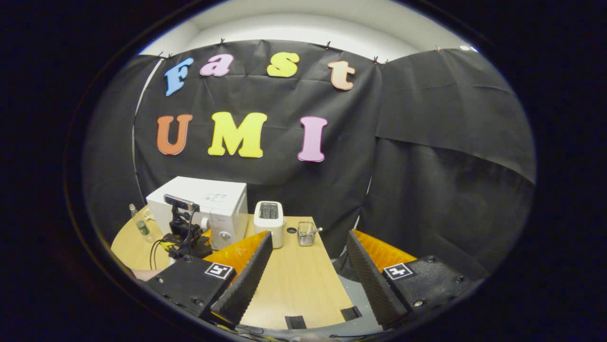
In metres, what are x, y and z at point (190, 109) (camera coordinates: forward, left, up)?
(0.680, 0.747, 0.479)

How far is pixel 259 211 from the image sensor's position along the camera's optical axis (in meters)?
0.683

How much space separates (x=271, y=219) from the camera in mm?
626

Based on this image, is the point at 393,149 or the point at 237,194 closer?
the point at 237,194

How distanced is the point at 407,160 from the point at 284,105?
82.3cm

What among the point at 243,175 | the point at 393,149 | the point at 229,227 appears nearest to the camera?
the point at 229,227

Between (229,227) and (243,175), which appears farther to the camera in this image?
(243,175)

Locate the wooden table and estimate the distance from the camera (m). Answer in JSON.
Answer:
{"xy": [294, 280], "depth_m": 0.451}

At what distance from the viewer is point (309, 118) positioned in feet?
2.888

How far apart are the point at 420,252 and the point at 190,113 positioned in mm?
1670

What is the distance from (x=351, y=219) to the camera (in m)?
1.164

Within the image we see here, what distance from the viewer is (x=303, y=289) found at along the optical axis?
1.328 feet

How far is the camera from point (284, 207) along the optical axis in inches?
40.47

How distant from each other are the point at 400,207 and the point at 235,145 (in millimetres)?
1092

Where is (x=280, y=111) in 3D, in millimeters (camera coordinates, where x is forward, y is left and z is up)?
(860, 157, 446)

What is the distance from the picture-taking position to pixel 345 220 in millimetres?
1156

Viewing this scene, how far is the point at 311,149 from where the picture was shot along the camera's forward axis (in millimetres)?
934

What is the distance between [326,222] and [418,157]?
2.727 ft
